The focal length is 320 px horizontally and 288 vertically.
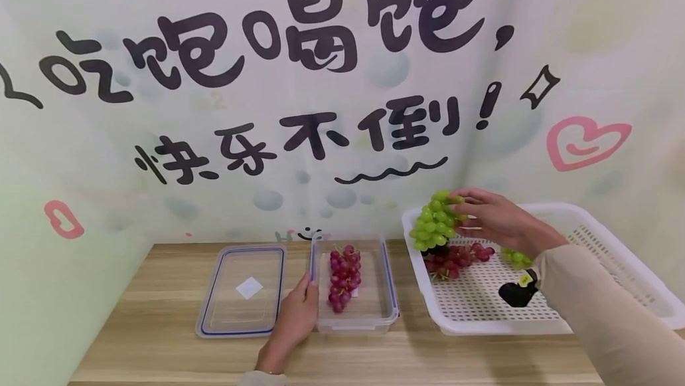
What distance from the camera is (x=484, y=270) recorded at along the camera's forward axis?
2.148ft

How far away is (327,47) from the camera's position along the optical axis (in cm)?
42.4

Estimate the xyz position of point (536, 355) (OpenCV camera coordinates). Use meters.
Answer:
(0.297, 0.274, 0.526)

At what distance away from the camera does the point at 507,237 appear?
1.536 feet

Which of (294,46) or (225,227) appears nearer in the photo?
(294,46)

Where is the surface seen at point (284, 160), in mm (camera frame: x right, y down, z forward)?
(-105, -64, 562)

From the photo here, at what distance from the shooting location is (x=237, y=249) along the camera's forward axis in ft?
2.27

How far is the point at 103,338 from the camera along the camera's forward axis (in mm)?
531

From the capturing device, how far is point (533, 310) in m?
0.48

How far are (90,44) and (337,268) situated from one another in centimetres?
54.7

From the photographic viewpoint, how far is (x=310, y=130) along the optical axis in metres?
0.52

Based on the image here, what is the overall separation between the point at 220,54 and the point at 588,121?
1.943 feet

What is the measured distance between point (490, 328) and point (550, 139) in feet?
1.21

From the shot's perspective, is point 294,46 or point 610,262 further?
point 610,262

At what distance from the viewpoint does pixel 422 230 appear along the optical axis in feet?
1.70

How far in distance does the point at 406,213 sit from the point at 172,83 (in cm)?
47.5

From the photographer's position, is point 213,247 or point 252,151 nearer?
point 252,151

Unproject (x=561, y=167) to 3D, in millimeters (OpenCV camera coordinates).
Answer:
(398, -51, 610)

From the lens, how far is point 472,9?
0.40 m

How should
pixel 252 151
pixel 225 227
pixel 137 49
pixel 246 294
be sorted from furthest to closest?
pixel 225 227 > pixel 246 294 > pixel 252 151 > pixel 137 49

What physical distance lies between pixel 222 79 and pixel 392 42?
0.24 metres

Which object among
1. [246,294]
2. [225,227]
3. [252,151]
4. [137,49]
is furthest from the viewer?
[225,227]

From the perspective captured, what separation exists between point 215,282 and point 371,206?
35.4 cm
